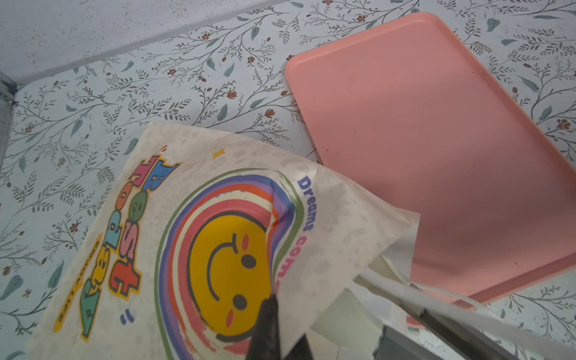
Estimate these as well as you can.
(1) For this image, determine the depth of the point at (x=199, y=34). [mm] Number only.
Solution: 460
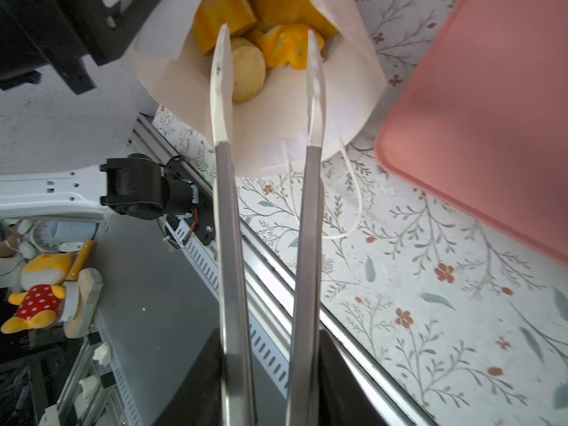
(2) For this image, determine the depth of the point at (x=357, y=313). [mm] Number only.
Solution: 298
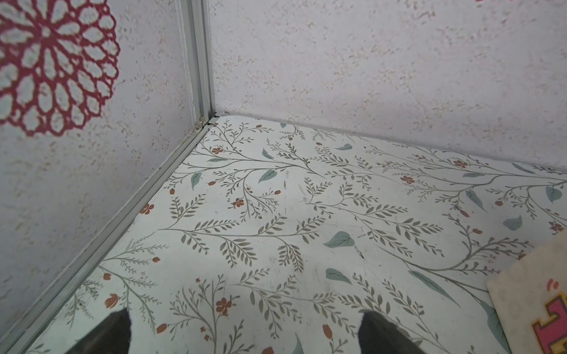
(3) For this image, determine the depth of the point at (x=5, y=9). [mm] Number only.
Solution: 161
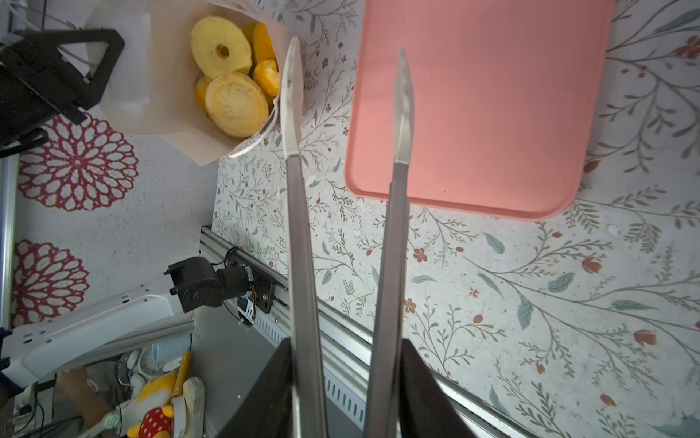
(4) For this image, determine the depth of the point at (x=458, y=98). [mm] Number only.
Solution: 283
